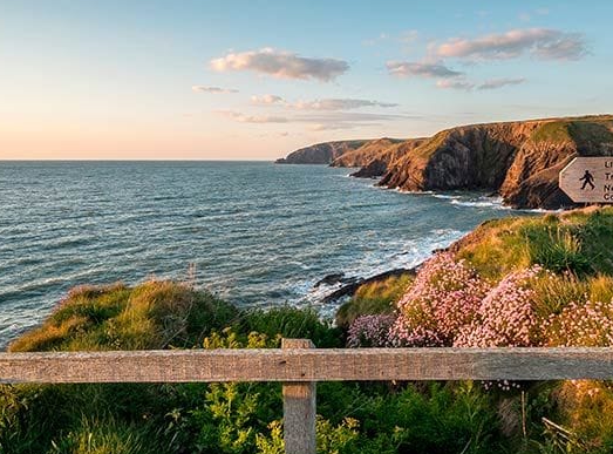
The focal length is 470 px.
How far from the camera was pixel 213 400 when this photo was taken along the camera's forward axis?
5.40 meters

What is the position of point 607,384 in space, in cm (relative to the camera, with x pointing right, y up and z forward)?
(332, -174, 489)

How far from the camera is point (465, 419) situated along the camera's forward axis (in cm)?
521

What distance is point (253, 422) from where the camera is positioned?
17.3 feet

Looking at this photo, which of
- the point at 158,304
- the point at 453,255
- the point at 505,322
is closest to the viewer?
the point at 505,322

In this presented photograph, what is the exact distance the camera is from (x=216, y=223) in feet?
169

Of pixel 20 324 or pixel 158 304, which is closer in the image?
pixel 158 304

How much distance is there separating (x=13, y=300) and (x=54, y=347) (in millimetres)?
17497

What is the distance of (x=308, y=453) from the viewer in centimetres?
314

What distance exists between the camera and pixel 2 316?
22.2 meters

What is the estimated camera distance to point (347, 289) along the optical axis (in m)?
23.7

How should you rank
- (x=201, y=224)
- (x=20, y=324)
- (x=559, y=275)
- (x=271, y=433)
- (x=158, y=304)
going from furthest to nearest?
(x=201, y=224)
(x=20, y=324)
(x=158, y=304)
(x=559, y=275)
(x=271, y=433)

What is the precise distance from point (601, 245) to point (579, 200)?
34.5 ft

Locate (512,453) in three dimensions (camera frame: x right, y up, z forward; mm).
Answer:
(2179, -2377, 4842)

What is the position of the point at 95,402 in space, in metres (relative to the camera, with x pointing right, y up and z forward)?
(-2.24, -1.90, 5.63)

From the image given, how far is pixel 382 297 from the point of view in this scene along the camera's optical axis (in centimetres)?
1339

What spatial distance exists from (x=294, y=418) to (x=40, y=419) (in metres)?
3.80

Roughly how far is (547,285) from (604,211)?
14.2m

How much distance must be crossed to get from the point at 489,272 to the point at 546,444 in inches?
218

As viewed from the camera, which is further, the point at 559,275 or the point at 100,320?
the point at 100,320

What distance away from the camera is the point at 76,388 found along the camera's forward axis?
5.88 meters

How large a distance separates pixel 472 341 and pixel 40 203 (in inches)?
2948

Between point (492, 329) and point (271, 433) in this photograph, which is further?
point (492, 329)
